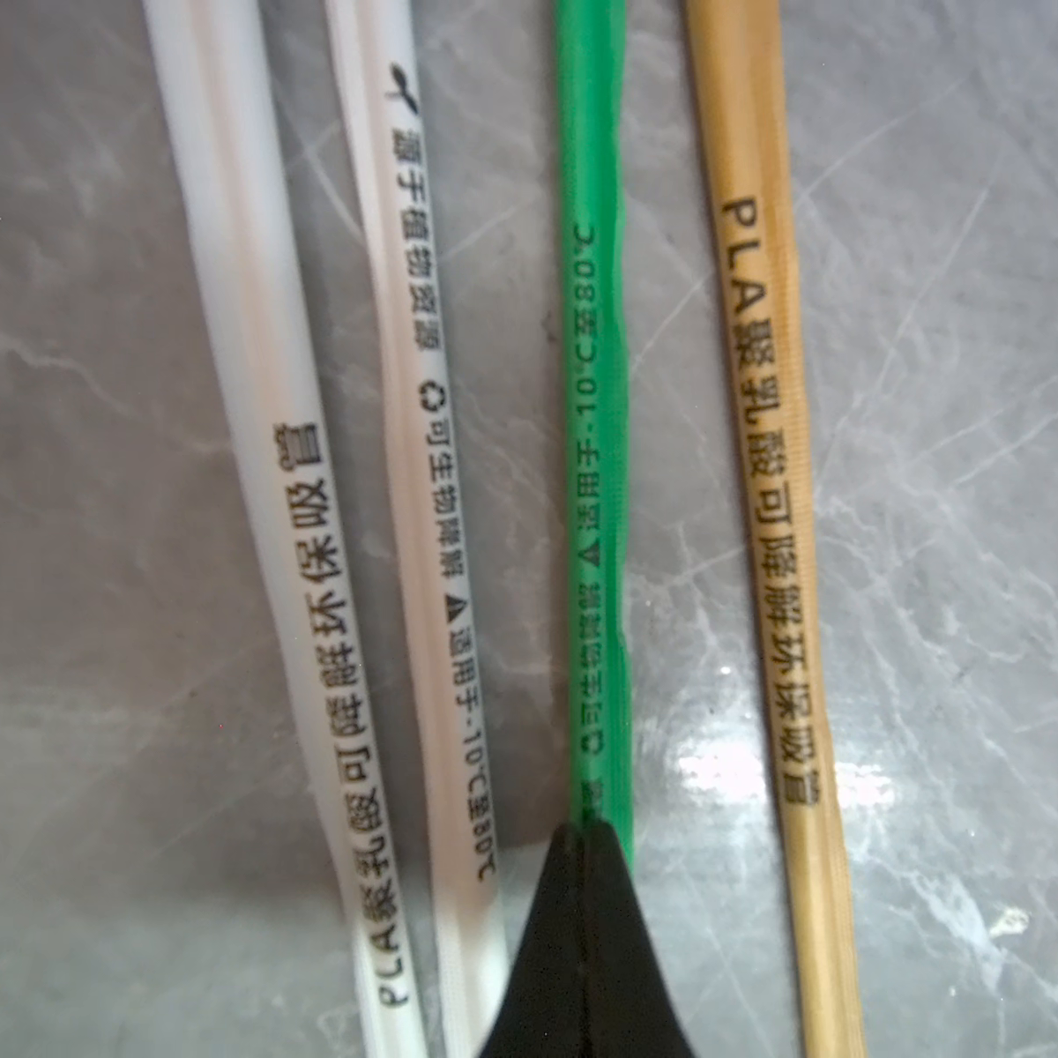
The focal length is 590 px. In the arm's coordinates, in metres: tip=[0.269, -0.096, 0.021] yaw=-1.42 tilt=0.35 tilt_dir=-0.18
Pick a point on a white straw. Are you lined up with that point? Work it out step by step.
White straw: at (209, 46)
Spot straight below the gripper: (587, 826)
Offset right in the image ≈ -0.048 m
Offset up in the image ≈ 0.108 m
Image right, in the arm's axes = (cos(yaw), sin(yaw)) = (cos(-1.42), sin(-1.42)) = (0.150, -0.989)
Image up, in the arm's axes = (-sin(yaw), cos(yaw)) = (0.989, 0.150)
Move = offset right × image right + offset up × image up = -0.048 × (0.150, -0.989) + 0.108 × (0.989, 0.150) = (0.100, 0.064) m
New position = tip + move = (0.269, -0.096) + (0.100, 0.064) = (0.369, -0.032) m
Distance to move = √(0.100² + 0.064²) = 0.119 m
Lined up (within 0.02 m)? 0.119 ≥ 0.02, so no
